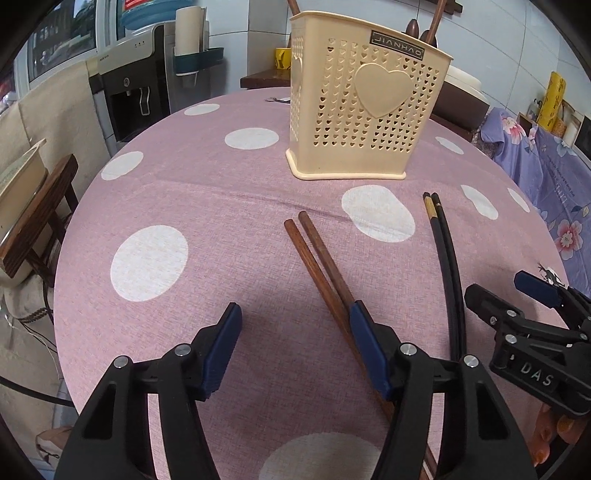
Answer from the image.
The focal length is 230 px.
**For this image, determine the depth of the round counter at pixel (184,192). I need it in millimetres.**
188 mm

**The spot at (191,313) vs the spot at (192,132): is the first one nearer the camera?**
yep

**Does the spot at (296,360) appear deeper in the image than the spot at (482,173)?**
nope

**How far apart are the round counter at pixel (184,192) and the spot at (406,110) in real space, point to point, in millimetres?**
220 mm

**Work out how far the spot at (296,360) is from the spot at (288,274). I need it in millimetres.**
55 mm

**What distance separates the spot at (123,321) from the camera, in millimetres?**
110 mm

